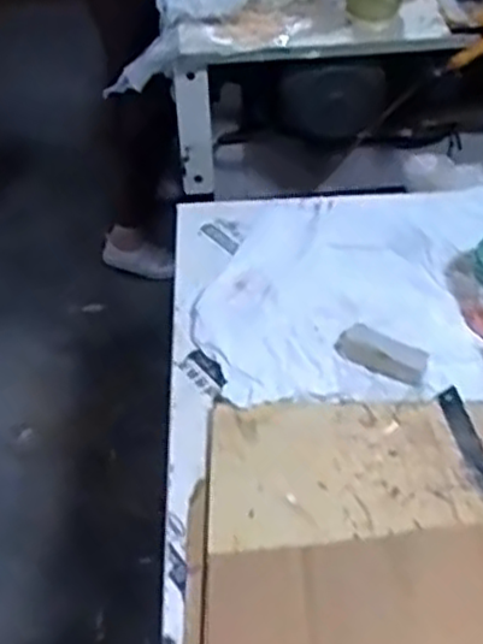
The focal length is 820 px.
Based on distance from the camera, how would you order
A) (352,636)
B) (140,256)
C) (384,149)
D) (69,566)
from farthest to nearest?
(140,256)
(384,149)
(69,566)
(352,636)

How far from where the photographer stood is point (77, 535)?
155.2 cm

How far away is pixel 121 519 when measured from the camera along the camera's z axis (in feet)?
5.04

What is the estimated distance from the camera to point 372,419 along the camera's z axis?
2.081 feet

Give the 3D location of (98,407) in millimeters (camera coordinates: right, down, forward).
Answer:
(-301, 179, 1713)

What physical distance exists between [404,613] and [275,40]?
859 mm

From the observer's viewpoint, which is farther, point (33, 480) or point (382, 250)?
point (33, 480)

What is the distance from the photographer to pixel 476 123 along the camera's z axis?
1.67 meters

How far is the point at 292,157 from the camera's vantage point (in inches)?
61.53

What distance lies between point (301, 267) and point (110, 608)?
92.0 cm

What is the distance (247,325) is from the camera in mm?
729

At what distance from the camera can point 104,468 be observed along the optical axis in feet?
5.25

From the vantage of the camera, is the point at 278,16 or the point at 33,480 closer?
the point at 278,16

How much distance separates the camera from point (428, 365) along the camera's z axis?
27.38 inches

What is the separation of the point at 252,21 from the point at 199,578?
935 millimetres

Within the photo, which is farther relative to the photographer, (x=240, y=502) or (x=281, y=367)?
(x=281, y=367)

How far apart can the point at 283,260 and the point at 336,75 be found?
633mm

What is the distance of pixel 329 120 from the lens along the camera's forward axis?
143.6cm

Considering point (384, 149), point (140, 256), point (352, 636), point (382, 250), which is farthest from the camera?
point (140, 256)

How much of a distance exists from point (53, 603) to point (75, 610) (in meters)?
0.04

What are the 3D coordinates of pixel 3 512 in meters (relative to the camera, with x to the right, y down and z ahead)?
(-0.470, 0.374, 1.610)

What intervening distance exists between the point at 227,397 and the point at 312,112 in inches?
35.19

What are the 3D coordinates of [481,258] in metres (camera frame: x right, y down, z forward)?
(0.204, -0.055, 0.704)
